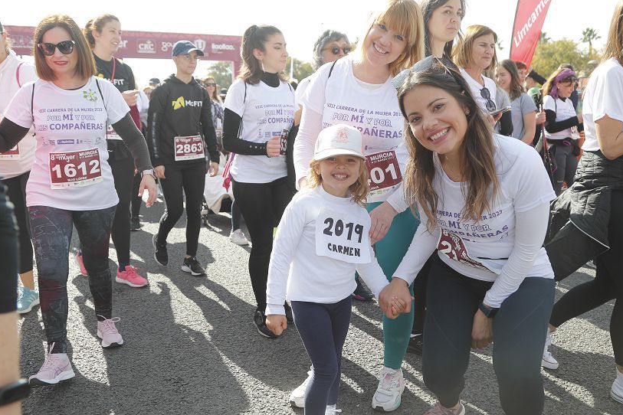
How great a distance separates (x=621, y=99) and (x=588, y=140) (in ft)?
0.98

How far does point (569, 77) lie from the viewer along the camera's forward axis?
6.71 metres

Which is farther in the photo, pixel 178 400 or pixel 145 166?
pixel 145 166

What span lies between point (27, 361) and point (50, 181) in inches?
48.2

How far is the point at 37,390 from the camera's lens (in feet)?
10.3

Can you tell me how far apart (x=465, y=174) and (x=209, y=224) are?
592 centimetres

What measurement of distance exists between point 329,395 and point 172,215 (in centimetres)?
319

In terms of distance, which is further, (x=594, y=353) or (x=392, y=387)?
(x=594, y=353)

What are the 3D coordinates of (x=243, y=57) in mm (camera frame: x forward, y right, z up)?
(4206, -538, 1190)

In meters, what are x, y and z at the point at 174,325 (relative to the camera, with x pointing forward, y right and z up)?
(4.11, -1.06, -0.92)

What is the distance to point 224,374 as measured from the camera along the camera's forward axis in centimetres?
334

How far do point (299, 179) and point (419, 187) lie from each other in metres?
0.78

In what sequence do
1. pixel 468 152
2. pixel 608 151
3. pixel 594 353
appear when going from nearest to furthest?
pixel 468 152
pixel 608 151
pixel 594 353

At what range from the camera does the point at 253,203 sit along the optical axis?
3912 millimetres

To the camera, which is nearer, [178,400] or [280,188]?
[178,400]

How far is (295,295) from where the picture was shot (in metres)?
2.50

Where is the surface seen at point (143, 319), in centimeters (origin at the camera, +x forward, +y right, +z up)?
(423, -133, -89)

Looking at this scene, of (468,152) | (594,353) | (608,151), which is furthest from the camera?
(594,353)

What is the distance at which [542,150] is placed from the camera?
669cm

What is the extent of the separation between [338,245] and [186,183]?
3114mm

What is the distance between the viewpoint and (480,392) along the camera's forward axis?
3.11 meters

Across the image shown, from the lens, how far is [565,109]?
6.86 metres

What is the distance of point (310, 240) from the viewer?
2555 millimetres
